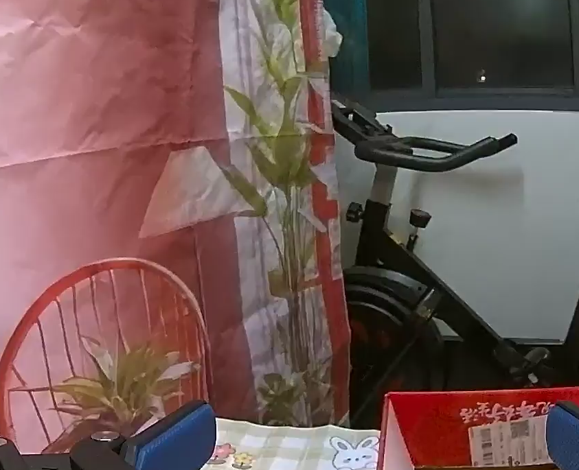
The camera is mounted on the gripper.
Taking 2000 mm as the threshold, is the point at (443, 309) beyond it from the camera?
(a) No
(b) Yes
(a) No
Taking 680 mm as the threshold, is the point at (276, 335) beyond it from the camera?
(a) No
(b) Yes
(b) Yes
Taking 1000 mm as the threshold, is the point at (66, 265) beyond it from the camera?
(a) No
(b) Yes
(a) No
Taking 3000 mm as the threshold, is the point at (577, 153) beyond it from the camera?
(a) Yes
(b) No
(b) No
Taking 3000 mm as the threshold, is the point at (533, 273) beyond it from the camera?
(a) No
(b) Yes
(a) No
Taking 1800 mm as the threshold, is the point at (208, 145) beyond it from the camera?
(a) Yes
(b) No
(b) No
